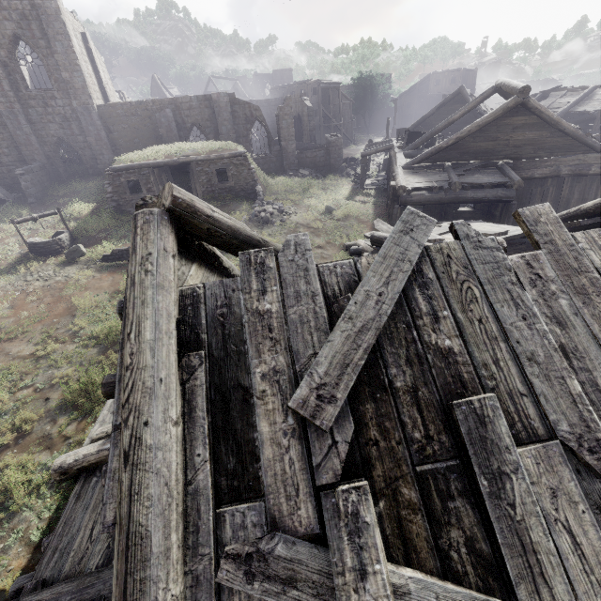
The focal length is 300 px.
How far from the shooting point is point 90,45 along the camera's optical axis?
80.4 ft

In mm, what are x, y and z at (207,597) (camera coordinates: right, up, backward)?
(-644, -2048, -2070)

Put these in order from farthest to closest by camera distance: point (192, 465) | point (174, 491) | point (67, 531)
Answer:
point (67, 531)
point (192, 465)
point (174, 491)

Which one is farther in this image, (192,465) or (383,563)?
(192,465)

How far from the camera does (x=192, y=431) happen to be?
2521 millimetres

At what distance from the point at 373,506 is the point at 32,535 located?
8.39 m

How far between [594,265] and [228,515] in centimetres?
415

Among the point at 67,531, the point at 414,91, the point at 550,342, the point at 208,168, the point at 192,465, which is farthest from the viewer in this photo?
the point at 414,91

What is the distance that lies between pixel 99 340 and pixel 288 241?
11.3 metres

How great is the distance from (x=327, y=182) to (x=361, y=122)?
2257 inches

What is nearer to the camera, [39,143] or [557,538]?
[557,538]

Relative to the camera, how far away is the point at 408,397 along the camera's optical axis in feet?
8.56

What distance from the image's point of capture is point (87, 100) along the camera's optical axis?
2219 cm

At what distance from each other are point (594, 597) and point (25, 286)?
64.8ft

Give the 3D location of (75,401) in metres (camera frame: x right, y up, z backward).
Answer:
(-6.82, -3.06, -9.12)

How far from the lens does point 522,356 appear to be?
8.86 feet

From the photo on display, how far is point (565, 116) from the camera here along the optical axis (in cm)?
2783

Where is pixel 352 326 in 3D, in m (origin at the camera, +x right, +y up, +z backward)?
(0.48, -0.24, -2.74)

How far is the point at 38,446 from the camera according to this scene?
815 cm

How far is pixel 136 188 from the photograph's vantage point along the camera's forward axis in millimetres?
22062

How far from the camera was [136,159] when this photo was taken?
1872 centimetres

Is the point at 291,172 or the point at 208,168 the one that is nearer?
the point at 208,168

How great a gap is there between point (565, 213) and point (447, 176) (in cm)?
638
